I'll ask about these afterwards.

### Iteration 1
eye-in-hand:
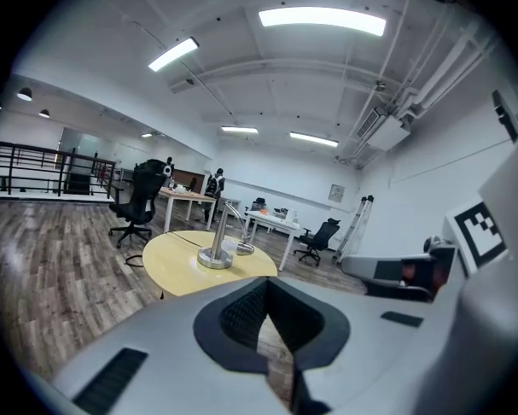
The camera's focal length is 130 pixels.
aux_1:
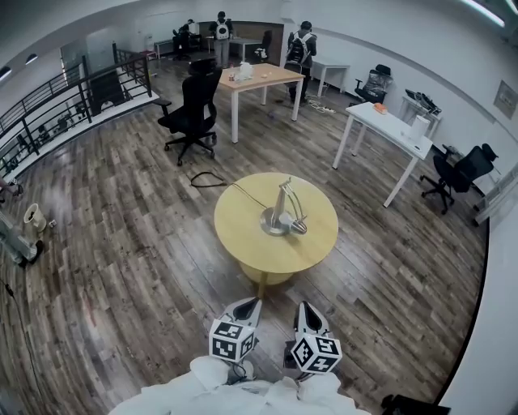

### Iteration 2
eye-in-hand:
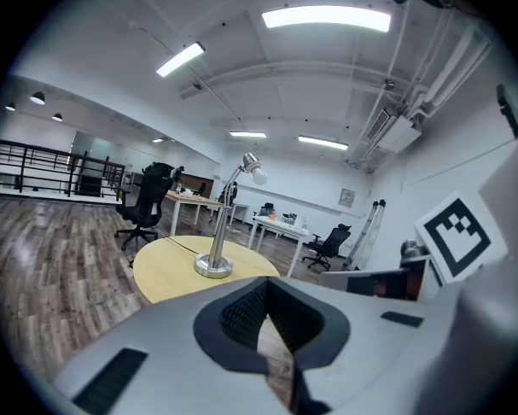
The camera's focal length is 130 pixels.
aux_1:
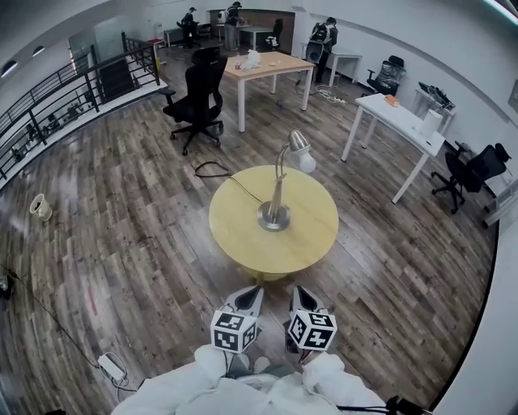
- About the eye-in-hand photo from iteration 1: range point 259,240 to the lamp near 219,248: 2.81 m.
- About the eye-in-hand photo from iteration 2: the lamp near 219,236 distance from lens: 0.46 m.
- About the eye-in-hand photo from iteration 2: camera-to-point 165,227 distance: 2.38 m.
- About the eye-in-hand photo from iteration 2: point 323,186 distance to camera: 4.01 m.
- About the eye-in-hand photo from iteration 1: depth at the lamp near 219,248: 0.51 m.
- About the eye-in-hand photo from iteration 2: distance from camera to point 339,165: 3.85 m.
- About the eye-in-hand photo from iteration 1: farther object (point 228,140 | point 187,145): Point 228,140.
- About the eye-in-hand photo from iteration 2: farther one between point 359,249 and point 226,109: Point 226,109.
